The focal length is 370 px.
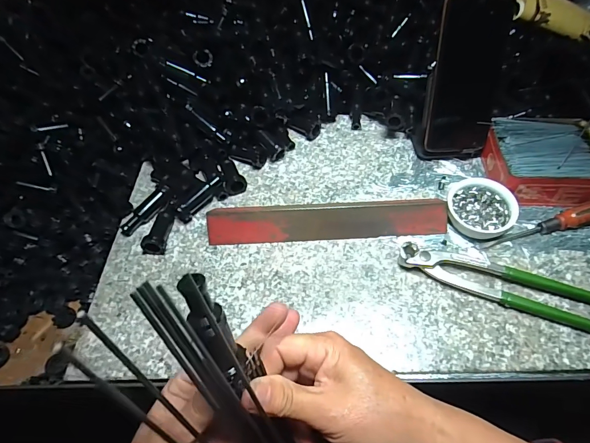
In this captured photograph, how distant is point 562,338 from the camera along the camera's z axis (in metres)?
0.32

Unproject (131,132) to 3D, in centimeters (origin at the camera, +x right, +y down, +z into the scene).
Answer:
(-19.8, -10.9, 47.1)

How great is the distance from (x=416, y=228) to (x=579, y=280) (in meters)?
0.17

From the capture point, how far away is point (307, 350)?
0.24 metres

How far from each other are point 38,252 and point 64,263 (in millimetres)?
33

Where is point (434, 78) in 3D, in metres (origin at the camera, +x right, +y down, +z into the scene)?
(0.159, -0.163, 0.408)

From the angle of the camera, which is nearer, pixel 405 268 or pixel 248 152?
pixel 405 268

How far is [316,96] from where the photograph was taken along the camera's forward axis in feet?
1.66

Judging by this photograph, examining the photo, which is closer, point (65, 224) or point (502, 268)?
point (502, 268)

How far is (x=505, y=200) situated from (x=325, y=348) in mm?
280

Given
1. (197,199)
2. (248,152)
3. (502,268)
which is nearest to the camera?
(502,268)

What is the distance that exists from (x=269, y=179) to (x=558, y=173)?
0.34 m

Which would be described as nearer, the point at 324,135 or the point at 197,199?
the point at 197,199

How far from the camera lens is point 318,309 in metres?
0.36

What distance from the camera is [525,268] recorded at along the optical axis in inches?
14.43

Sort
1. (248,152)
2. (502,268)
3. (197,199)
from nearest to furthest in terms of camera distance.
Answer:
(502,268)
(197,199)
(248,152)

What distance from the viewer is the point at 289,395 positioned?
0.722 feet

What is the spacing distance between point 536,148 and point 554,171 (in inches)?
1.47

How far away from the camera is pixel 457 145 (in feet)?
1.45

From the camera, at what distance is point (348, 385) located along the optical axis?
22.4cm

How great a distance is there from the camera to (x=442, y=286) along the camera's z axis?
0.36 m

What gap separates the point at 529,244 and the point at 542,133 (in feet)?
0.48

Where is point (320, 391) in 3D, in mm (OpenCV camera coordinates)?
(16, 104, 225)
